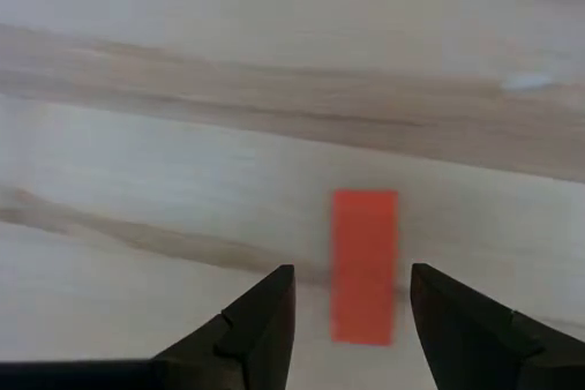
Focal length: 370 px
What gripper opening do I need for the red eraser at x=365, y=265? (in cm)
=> 2.1 cm
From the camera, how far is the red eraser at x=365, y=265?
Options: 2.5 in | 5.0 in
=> 5.0 in
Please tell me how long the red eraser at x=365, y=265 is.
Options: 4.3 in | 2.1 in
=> 2.1 in
